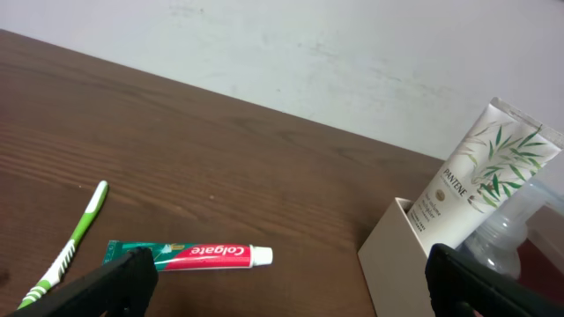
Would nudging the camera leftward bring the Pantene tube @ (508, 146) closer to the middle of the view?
No

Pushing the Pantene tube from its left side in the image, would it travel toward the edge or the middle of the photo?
The edge

